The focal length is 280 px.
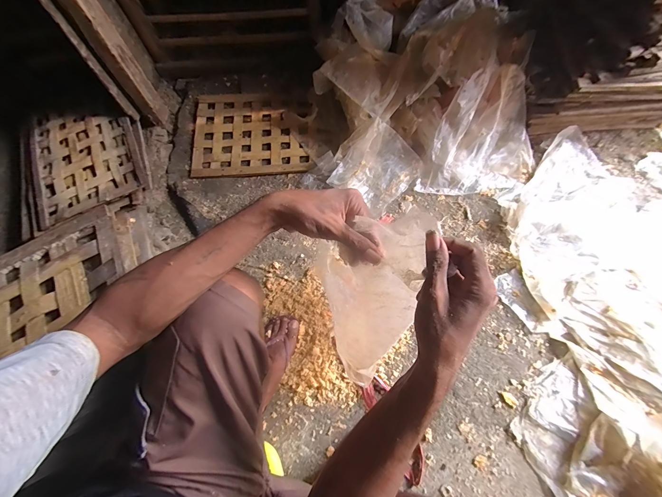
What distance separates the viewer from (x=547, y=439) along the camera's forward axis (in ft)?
2.145

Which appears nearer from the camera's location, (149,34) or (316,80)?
(316,80)

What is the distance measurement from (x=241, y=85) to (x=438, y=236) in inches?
47.53

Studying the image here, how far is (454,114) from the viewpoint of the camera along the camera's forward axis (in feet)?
2.912

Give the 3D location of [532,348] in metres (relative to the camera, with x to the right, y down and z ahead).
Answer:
(0.525, 0.261, 0.740)

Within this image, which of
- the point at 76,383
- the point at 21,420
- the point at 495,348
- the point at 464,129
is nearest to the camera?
the point at 21,420

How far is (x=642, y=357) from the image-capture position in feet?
2.207

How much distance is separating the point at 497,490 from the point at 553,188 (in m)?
0.881

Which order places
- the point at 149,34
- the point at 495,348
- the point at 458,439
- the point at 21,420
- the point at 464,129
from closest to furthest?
1. the point at 21,420
2. the point at 458,439
3. the point at 495,348
4. the point at 464,129
5. the point at 149,34

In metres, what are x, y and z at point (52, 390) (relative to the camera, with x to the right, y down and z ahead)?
(-0.242, 0.123, 0.245)

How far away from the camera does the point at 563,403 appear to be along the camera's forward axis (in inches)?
26.67

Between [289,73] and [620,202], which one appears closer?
[620,202]

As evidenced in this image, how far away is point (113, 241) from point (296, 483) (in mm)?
547

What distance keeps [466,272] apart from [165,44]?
1530mm

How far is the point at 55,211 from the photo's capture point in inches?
36.17

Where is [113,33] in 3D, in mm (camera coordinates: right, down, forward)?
(-668, -659, 872)

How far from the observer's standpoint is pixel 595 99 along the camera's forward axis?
2.827ft

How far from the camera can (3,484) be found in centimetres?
22.1

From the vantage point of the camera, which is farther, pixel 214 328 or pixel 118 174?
pixel 118 174

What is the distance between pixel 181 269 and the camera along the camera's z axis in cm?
31.0

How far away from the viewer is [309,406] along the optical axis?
711 mm

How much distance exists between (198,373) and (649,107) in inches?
60.06

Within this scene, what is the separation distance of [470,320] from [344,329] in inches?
9.58
